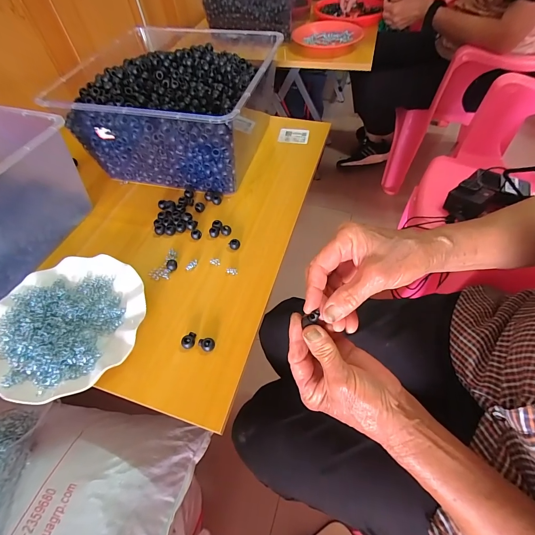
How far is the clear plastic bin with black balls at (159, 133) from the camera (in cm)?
52.9
